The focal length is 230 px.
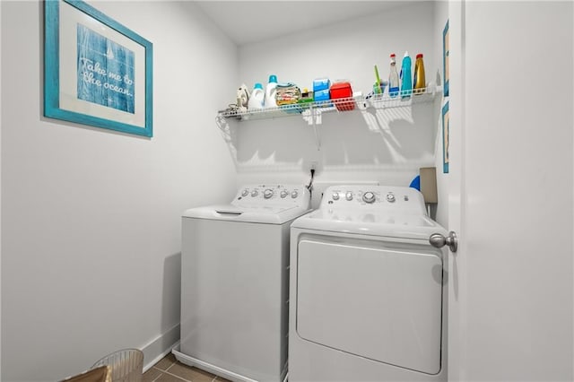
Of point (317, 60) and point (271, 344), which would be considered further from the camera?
point (317, 60)

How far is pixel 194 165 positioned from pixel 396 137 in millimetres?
1618

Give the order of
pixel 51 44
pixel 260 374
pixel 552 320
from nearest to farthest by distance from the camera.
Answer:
pixel 552 320 → pixel 51 44 → pixel 260 374

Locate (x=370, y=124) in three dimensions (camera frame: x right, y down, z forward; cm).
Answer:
(69, -55, 191)

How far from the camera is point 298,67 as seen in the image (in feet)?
7.02

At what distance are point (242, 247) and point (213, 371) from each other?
831 mm

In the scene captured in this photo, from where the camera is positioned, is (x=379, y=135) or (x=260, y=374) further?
(x=379, y=135)

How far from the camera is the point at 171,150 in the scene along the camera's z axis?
165 cm

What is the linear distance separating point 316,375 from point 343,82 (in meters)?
1.86

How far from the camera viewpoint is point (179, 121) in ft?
5.64

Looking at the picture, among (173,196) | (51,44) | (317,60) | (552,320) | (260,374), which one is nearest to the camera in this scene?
(552,320)

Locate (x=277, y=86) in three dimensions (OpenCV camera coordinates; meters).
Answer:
(-0.08, -0.88, 1.96)

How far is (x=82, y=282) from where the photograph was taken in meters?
1.19

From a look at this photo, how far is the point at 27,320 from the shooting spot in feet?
3.26

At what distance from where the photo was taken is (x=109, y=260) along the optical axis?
1298mm

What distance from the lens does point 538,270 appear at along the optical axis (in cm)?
34

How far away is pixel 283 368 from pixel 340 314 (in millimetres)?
538

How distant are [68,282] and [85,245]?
181 millimetres

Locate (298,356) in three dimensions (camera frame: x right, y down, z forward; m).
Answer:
(0.06, 0.89, 1.25)

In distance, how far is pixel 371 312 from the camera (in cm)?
109

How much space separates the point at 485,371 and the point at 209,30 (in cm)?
255

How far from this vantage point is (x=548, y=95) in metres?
0.32

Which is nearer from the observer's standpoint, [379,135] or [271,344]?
[271,344]
